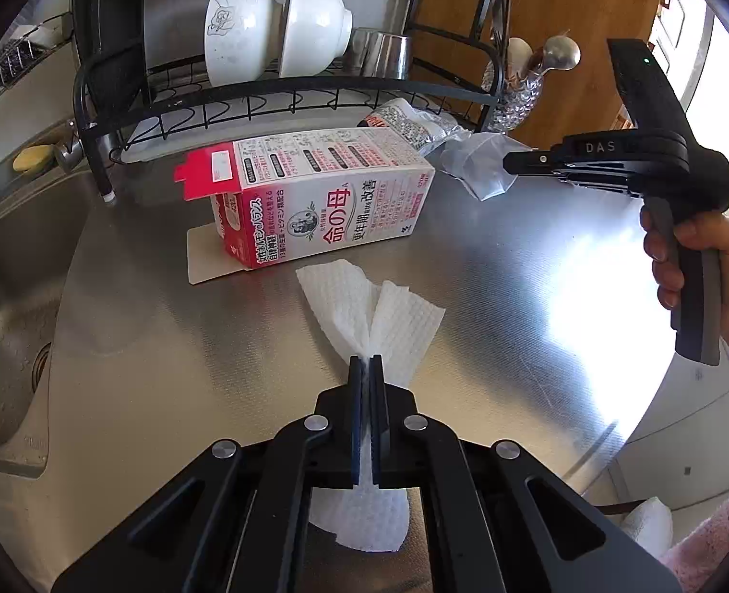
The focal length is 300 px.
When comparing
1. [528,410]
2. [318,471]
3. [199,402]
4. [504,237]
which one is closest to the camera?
[318,471]

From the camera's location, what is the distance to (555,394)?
14.7 centimetres

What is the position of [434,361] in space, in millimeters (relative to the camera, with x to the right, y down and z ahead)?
(37, 34, 151)

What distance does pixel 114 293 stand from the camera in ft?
0.462

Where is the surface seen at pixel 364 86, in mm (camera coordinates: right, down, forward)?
(0, -175, 202)

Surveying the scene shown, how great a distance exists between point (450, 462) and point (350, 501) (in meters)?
0.061

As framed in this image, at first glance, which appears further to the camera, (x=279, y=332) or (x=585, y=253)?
(x=585, y=253)

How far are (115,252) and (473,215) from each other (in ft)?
0.945

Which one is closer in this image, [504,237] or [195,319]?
[195,319]

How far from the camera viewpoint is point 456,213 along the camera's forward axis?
23.0 centimetres

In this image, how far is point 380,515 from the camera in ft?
0.308

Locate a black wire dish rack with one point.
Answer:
[290,96]

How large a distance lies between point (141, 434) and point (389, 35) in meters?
0.423

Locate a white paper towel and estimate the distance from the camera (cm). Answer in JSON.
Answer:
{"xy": [366, 308], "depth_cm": 15.1}

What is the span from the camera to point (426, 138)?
19.8cm

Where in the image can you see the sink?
(16, 327)

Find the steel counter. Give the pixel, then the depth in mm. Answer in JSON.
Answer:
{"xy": [534, 279], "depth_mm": 200}

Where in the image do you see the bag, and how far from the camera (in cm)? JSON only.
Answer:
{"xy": [472, 166], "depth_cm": 20.5}

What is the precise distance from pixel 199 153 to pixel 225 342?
0.105m

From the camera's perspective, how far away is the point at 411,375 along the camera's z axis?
0.137 metres

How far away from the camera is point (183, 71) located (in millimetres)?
274

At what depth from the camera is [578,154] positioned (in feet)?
0.406
